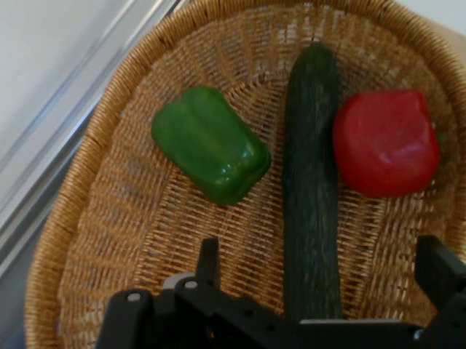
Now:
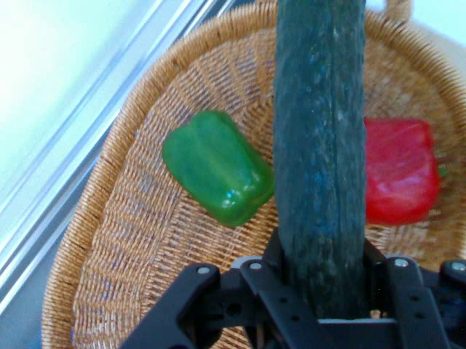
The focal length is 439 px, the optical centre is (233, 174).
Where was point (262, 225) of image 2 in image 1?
[256, 204]
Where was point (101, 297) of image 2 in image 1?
[88, 284]
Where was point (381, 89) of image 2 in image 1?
[368, 66]
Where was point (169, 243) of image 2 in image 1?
[158, 226]
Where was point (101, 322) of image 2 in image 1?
[88, 311]
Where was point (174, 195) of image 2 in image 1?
[162, 178]
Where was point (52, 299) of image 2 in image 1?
[36, 285]
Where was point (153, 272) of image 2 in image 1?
[142, 257]
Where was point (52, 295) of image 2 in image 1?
[36, 281]
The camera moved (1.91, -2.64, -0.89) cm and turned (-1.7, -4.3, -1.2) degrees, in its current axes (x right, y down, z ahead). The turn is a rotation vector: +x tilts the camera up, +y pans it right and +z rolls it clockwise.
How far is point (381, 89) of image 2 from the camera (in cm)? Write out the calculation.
Match in image 1: (368, 66)
Lens distortion: small
Without the rotation = (368, 66) rotated by (1.7, 4.3, 1.2) degrees = (409, 52)
Parallax in y = 52 - 89 = -37 px
Pixels from centre = 52 - 174 = -122 px
Depth = (focal length * move down - pixels from centre * move ahead) / parallax = (439 * (-2.64) - (-122) * (-0.89)) / (-37) = (-1158.96 - 108.58) / (-37) = -1267.54 / (-37) = 34.3 cm
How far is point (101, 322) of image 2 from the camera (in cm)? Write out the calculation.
Match in image 1: (88, 311)
Lens distortion: small
Without the rotation = (88, 311) rotated by (1.7, 4.3, 1.2) degrees = (122, 291)
Parallax in y = 291 - 322 = -31 px
Pixels from centre = 291 - 174 = 117 px
Depth = (focal length * move down - pixels from centre * move ahead) / parallax = (439 * (-2.64) - 117 * (-0.89)) / (-31) = (-1158.96 - (-104.13)) / (-31) = -1054.83 / (-31) = 34.0 cm
